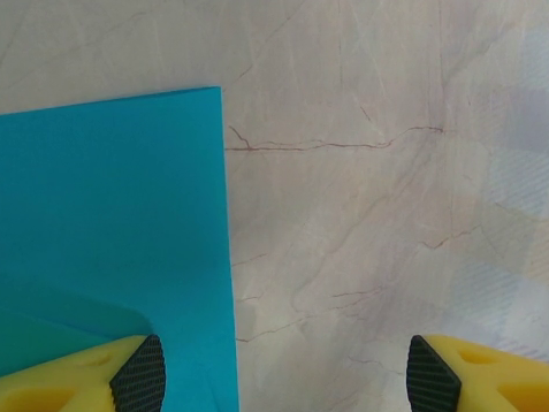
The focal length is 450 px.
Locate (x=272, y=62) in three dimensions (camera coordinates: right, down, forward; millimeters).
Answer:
(0, -32, 99)

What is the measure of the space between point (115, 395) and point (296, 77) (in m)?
0.075

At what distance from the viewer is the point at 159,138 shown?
0.273 ft

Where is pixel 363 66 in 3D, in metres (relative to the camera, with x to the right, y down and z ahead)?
(0.024, -0.038, 0.122)

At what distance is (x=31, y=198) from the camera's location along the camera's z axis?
0.070 metres

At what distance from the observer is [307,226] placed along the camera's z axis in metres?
0.124

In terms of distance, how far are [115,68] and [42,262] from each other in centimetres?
3.4

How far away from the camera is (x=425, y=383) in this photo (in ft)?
0.274

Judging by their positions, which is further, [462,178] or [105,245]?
[462,178]

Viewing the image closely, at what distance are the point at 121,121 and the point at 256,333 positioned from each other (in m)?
0.068

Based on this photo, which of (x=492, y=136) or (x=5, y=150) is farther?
(x=492, y=136)

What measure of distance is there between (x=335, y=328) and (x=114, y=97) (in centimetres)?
10.5

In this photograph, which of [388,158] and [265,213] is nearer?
[265,213]

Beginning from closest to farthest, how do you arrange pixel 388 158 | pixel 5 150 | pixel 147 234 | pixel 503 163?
pixel 5 150 < pixel 147 234 < pixel 388 158 < pixel 503 163

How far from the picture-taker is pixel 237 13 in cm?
8.9

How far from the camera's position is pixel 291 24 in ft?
0.327

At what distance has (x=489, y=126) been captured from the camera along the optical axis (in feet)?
0.659

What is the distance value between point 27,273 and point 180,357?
0.041 m

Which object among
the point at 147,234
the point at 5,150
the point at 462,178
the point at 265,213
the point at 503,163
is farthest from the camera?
the point at 503,163

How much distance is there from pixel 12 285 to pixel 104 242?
0.016m

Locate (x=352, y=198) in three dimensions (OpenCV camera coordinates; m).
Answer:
(0.024, -0.002, 0.136)

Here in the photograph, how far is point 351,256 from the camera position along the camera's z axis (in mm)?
145

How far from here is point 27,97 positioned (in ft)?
0.218
